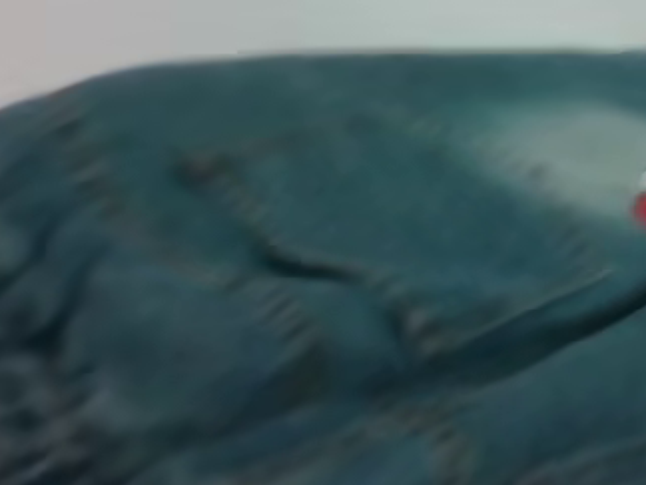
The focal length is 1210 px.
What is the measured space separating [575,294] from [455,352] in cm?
6.8

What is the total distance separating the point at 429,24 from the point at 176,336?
11.07 inches

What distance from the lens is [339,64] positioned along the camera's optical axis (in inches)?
19.60

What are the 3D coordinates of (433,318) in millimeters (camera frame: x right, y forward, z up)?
(35, 380, -24)

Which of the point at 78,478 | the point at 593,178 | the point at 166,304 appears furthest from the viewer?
the point at 593,178

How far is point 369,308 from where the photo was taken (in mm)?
372

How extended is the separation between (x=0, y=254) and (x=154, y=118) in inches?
3.36

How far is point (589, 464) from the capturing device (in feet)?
1.20

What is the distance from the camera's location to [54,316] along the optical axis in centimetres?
34.3

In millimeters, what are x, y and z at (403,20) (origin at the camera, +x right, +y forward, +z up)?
(38, 568, 105)

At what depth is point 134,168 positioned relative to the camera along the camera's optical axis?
0.40 m

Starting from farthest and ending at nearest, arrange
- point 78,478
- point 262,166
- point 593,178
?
point 593,178, point 262,166, point 78,478

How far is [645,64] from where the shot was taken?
619 millimetres

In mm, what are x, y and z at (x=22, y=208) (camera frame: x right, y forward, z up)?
(-87, 364, 10)

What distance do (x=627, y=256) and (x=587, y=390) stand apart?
97mm

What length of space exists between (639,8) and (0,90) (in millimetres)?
401

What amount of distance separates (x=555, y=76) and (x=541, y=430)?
0.25 m

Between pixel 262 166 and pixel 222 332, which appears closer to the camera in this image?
pixel 222 332

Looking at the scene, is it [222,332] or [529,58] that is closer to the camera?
[222,332]

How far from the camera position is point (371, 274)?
1.271ft

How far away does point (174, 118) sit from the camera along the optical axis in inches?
16.59

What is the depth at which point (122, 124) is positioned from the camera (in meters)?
0.40
